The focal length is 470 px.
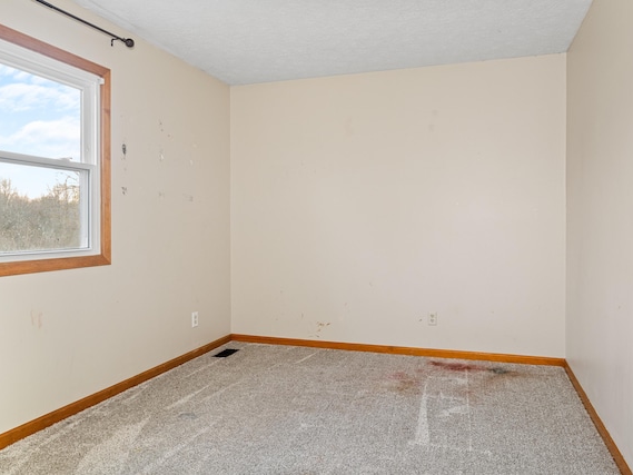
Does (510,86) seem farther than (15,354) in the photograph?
Yes

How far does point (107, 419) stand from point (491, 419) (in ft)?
6.99

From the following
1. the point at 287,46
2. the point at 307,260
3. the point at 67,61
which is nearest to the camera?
the point at 67,61

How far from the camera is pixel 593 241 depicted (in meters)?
2.71

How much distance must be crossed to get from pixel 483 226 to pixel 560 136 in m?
0.87

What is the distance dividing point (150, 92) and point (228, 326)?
2176 millimetres

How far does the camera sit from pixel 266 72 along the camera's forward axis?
3997 millimetres

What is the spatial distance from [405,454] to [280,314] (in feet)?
7.32

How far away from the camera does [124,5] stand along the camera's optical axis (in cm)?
274

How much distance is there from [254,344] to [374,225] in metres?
1.54

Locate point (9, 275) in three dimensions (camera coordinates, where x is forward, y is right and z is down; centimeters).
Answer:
(232, -152, 19)

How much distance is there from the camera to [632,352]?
1.99 metres

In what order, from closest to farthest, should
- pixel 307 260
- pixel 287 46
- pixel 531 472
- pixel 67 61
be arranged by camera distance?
pixel 531 472
pixel 67 61
pixel 287 46
pixel 307 260

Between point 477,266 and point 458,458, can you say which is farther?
point 477,266

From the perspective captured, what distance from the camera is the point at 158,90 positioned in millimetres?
3395

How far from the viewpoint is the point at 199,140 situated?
3917 mm

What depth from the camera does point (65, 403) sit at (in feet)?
8.68

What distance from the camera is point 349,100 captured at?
406 centimetres

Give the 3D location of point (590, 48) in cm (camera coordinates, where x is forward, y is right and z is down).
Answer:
(279, 163, -112)

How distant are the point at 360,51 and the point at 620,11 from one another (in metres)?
1.73

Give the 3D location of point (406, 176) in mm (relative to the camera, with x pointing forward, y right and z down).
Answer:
(3923, 752, -511)

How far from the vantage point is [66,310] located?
264cm

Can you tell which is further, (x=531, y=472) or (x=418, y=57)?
(x=418, y=57)
